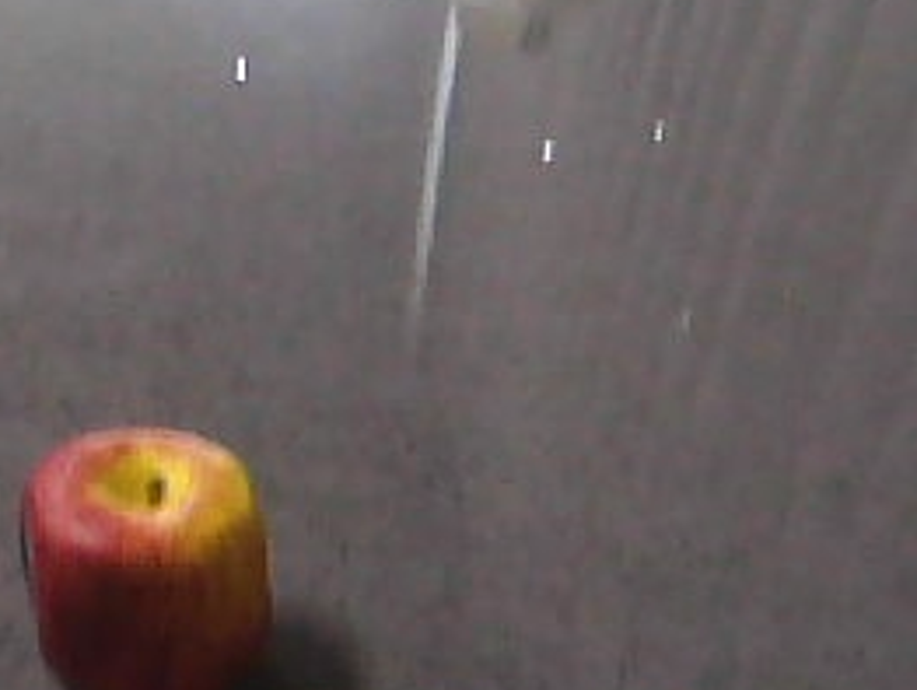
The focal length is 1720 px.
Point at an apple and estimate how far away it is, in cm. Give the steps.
Location: (138, 523)
Edge pixels: (26, 570), (267, 570)
Apparent span = 267 - 26 = 241 px
Real span ~ 6.3 cm
Depth = focal length * real span / apparent span = 1720 * 6.3 / 241 = 45.0 cm
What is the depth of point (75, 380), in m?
0.63
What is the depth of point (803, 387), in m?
0.69
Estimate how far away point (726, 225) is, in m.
0.82
